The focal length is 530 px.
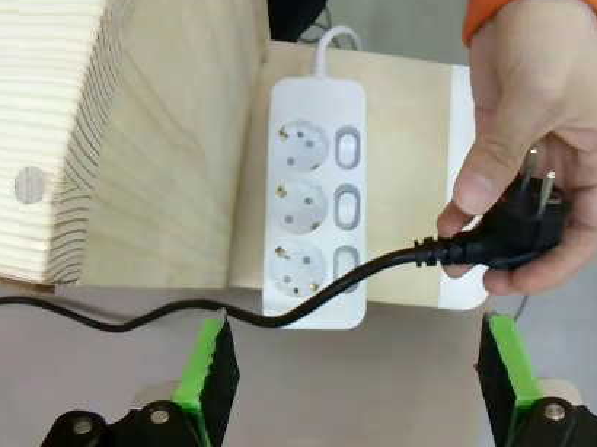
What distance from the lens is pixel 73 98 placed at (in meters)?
0.103

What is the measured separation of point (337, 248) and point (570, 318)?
1.235m

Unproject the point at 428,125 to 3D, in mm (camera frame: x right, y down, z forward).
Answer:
(102, -77, 402)

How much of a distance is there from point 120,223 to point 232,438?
1.083 ft

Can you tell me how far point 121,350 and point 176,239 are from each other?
25.2cm

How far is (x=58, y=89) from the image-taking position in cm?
10.3

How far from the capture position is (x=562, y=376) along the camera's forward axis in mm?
1297

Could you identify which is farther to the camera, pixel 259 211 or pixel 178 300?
pixel 178 300

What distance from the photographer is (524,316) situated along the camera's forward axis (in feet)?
4.334

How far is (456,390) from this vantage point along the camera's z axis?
42.4 cm

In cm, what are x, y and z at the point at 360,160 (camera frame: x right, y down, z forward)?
(4.2, -4.3, 35.9)

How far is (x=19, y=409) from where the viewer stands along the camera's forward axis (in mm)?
420

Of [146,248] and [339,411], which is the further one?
[339,411]

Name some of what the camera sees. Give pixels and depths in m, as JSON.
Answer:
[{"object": "white power strip", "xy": [315, 200], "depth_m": 0.354}]

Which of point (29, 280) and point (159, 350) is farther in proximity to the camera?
point (159, 350)

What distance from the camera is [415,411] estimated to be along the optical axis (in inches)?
16.62

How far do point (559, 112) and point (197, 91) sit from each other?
148mm

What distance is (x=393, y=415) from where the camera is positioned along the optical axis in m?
0.422
